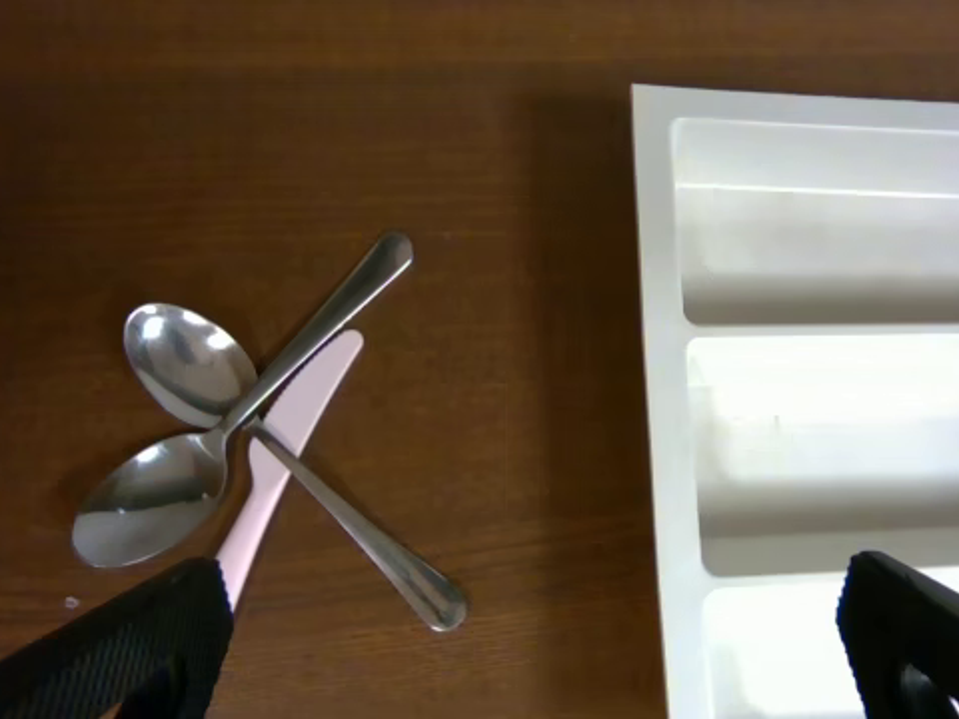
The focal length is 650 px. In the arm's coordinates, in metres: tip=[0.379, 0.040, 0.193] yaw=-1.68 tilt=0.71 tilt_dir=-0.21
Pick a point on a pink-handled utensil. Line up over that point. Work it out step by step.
Pink-handled utensil: pixel (310, 392)
Going straight down, the gripper lands at: (494, 547)
Offset right in the image ≈ -0.085 m
Offset up in the image ≈ 0.067 m
Image right, in the arm's axes = (cos(yaw), sin(yaw)) = (cos(-1.68), sin(-1.68)) = (-0.109, -0.994)
Image up, in the arm's axes = (-sin(yaw), cos(yaw)) = (0.994, -0.109)
Move = offset right · image right + offset up · image up = -0.085 · (-0.109, -0.994) + 0.067 · (0.994, -0.109) = (0.076, 0.077) m
Target = tip + move = (0.379, 0.040) + (0.076, 0.077) = (0.455, 0.117) m
Length of the move = √(0.076² + 0.077²) = 0.108 m
Lined up before moving (within 0.02 m)? 0.108 ≥ 0.02, so no
